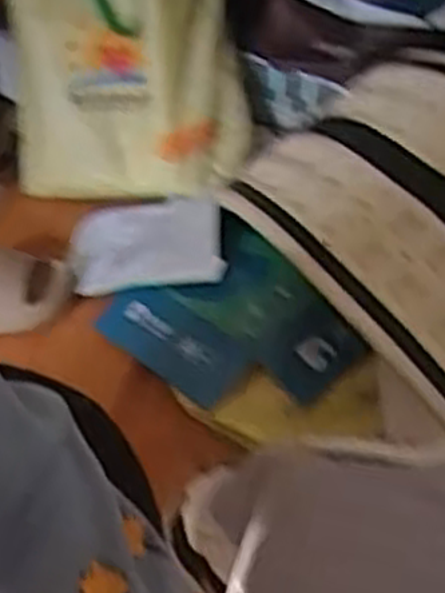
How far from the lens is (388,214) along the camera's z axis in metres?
0.94

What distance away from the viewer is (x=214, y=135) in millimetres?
1324

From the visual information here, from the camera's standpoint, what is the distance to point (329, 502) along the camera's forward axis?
0.49 m

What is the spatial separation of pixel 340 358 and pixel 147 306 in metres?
0.25

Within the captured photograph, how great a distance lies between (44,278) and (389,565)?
33.16 inches

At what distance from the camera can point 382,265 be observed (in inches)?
35.99

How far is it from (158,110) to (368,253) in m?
0.51

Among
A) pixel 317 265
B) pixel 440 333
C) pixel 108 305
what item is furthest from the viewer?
pixel 108 305

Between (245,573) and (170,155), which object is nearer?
(245,573)

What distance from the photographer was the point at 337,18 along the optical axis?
1346 millimetres

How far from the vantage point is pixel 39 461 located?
0.33m

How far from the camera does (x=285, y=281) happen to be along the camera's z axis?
111.2cm

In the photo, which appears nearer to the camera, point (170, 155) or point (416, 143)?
point (416, 143)

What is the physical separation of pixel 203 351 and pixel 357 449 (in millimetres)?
608

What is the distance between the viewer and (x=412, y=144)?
3.345 feet

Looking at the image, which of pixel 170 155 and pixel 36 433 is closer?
pixel 36 433

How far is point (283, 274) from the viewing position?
1.11m

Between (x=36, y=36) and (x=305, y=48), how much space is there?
357 millimetres

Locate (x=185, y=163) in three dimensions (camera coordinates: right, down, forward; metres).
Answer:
(-0.048, -0.175, 1.345)

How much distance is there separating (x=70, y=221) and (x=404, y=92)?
547 mm

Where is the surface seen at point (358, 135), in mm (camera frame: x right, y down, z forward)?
(150, -175, 1097)

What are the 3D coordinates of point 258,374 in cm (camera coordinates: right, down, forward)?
(3.7, 8.1, 102.0)

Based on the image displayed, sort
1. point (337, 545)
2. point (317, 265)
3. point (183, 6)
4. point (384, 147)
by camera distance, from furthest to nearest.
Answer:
point (183, 6)
point (384, 147)
point (317, 265)
point (337, 545)
